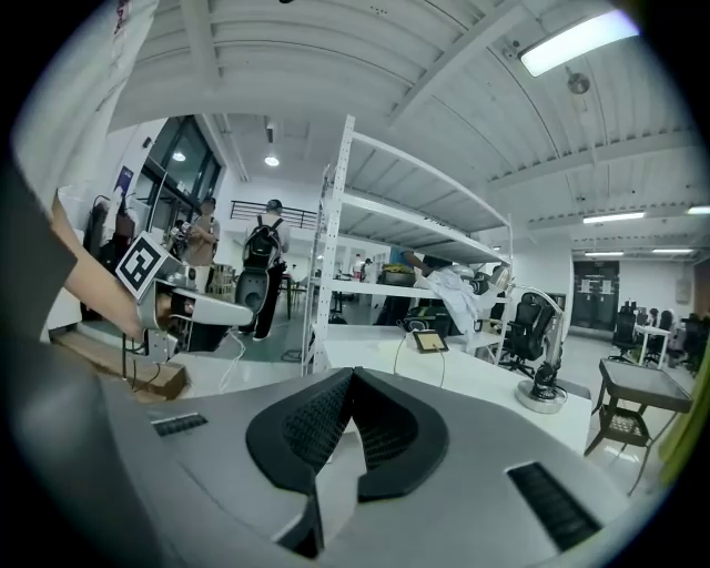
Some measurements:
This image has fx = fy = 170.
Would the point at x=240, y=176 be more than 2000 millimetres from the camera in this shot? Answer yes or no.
Yes

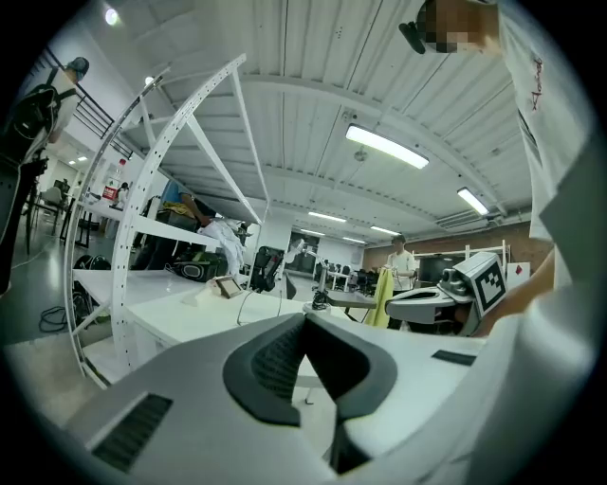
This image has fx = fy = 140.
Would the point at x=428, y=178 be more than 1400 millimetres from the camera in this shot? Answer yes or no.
Yes

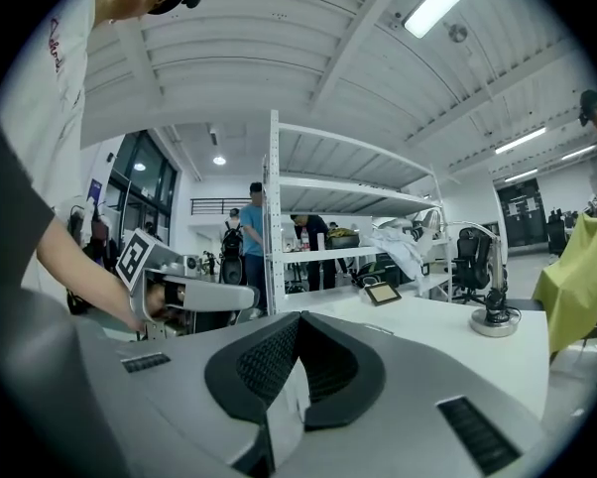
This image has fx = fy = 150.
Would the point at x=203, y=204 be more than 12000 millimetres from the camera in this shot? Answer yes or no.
No

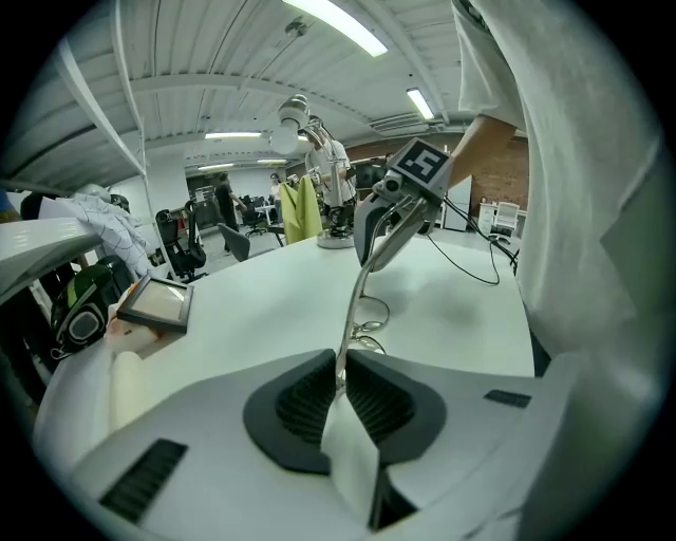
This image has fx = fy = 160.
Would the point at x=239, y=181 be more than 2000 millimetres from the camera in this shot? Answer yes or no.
Yes

